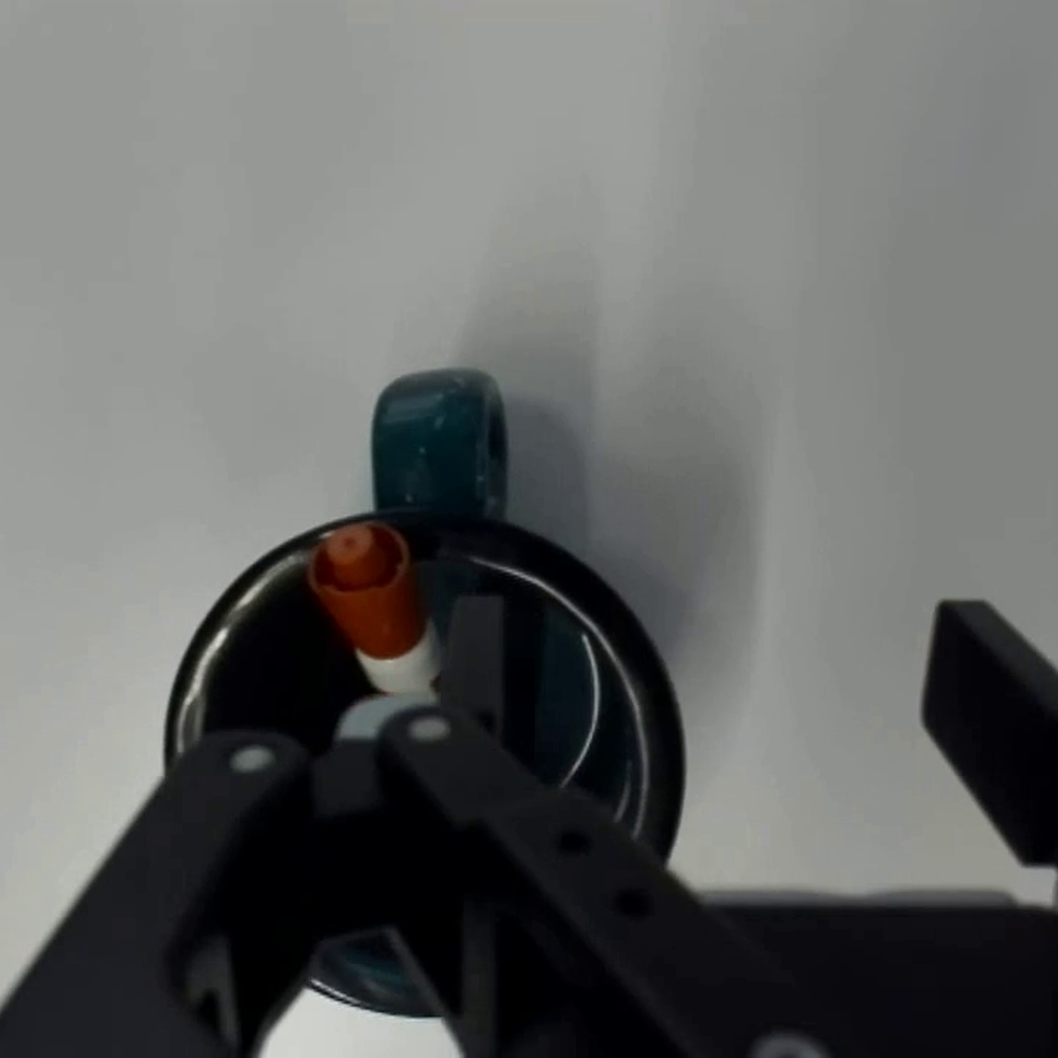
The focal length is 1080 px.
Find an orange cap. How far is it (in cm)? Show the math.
Pixel: (365, 582)
Endpoints: (323, 605), (416, 577)
Apparent size = √((416 - 323)² + (605 - 577)²) = 97 px
True size ≈ 1.8 cm
Depth = focal length × true size / apparent size = 1080 × 1.8 / 97 = 20.0 cm
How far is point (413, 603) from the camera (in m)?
0.20
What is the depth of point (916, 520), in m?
0.30
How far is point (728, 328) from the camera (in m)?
0.30
